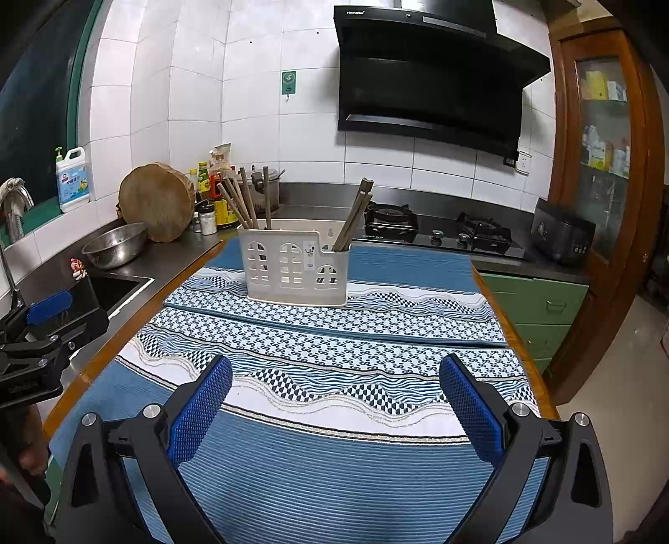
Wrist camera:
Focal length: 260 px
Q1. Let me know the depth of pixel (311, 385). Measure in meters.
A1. 0.320

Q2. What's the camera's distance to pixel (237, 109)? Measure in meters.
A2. 1.035

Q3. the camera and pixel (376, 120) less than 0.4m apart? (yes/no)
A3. No.

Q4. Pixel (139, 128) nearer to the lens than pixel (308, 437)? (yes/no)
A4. No.

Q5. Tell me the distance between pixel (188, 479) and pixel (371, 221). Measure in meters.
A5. 0.946

